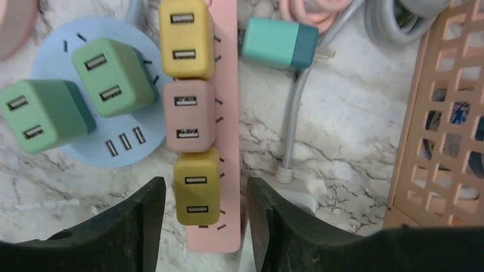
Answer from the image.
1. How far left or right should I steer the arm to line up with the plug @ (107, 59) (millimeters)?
left 53 mm
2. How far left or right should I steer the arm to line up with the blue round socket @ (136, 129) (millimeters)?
left 53 mm
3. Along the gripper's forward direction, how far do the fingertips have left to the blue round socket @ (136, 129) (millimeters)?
58 mm
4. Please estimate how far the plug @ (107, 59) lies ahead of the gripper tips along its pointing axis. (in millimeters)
48 mm
